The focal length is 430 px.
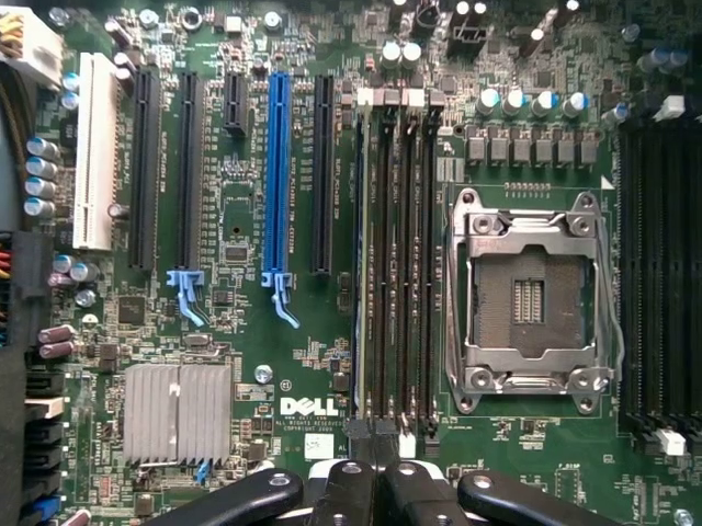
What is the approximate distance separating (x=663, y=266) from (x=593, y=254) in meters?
0.038

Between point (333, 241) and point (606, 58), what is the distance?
159 mm

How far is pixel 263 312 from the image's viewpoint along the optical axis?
0.659 ft

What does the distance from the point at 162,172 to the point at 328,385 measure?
0.415 ft

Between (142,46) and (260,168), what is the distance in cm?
8.2

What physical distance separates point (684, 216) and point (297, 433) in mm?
210

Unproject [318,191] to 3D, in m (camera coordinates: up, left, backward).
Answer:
(0.035, 0.014, -0.195)

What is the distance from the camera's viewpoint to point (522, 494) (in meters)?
0.085

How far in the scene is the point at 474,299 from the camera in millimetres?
199

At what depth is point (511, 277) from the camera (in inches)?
7.88

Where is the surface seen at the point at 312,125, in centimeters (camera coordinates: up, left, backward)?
(6.8, 1.8, -20.4)

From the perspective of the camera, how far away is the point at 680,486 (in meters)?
0.202

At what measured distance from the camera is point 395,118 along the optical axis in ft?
0.639

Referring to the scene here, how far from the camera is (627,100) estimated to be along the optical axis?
207 millimetres

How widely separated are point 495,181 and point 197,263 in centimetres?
14.5

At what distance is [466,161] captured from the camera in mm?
204

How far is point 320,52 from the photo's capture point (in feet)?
0.674

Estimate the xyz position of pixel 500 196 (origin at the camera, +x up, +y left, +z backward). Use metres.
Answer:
(0.034, -0.071, -0.204)
